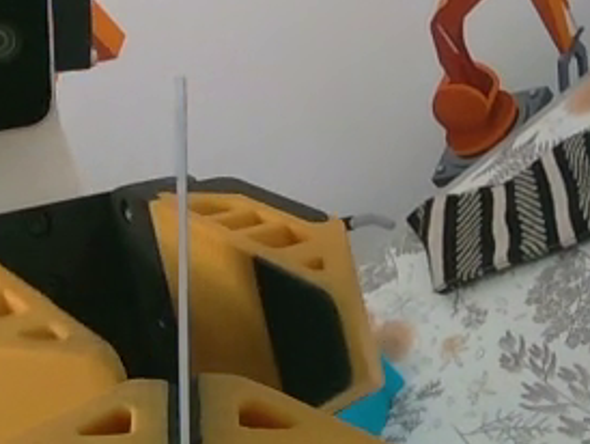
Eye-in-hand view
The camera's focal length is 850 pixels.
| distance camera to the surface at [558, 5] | 72.3 cm |
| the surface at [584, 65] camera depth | 74.9 cm |
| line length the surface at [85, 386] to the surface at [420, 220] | 53.7 cm |
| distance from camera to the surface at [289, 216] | 17.4 cm |
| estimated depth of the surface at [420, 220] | 63.5 cm |
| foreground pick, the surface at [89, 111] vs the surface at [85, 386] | the surface at [85, 386] |
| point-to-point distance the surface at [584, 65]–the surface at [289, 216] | 64.0 cm |
